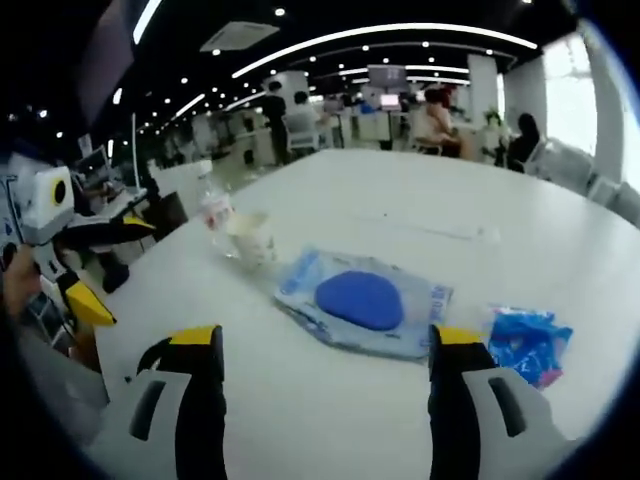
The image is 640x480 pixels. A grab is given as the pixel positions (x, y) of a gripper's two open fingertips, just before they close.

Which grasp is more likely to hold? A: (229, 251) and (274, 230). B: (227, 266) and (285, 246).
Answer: A

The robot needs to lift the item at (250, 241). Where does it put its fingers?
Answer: [[226, 249], [278, 229]]

